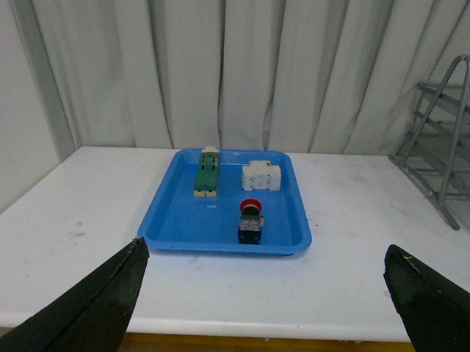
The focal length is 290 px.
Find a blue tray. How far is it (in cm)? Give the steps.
Location: (181, 221)
Edge pixels: (153, 199), (302, 204)
Size in the image = √((302 - 153)² + (204 - 199)²) = 149 px
Actual size ≈ 26.3 cm
Distance = focal length × actual size / size in the image = 290 × 26.3 / 149 = 51.2 cm
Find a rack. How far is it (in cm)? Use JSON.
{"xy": [449, 166], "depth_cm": 52.1}
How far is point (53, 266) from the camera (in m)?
0.43
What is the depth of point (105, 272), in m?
0.08
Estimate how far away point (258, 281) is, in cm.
41.0
